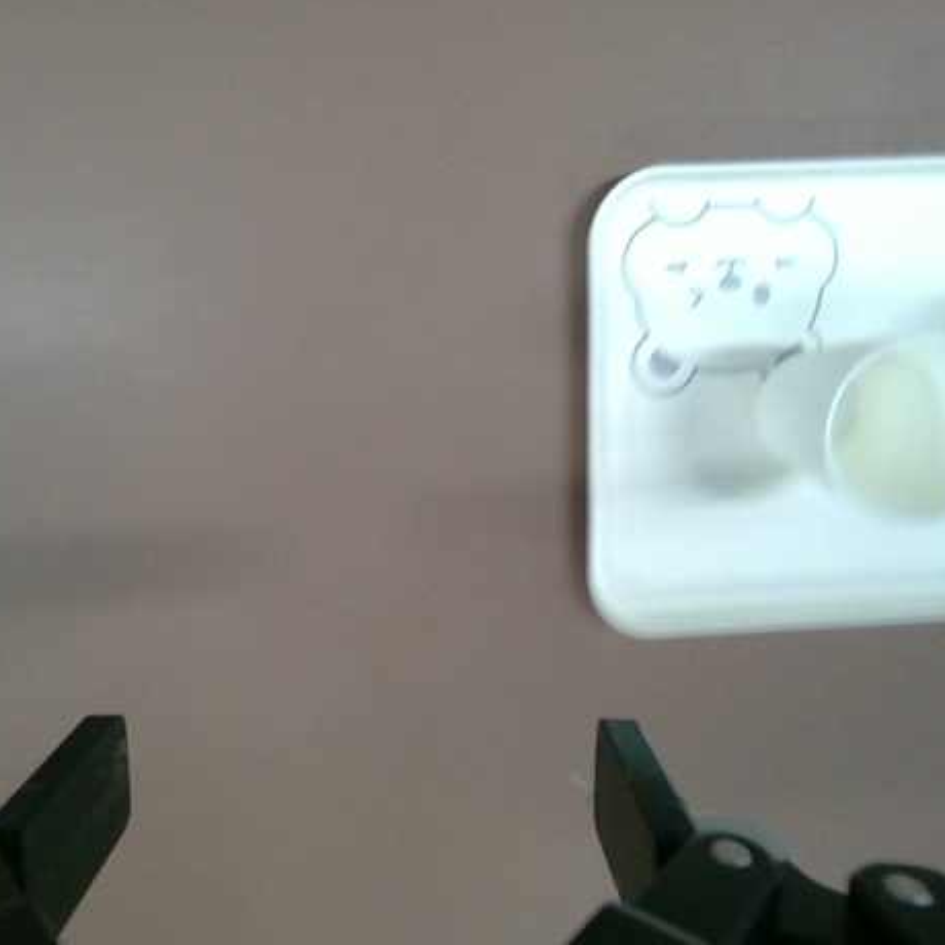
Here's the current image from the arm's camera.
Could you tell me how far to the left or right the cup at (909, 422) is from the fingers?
23.7 cm right
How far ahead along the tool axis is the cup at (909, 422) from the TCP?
20.3 cm
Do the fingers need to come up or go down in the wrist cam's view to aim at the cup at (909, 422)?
up
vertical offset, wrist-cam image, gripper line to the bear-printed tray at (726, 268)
13.4 cm up
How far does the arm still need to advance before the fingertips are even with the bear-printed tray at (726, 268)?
22.1 cm
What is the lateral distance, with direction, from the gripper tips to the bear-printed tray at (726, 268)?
15.8 cm right
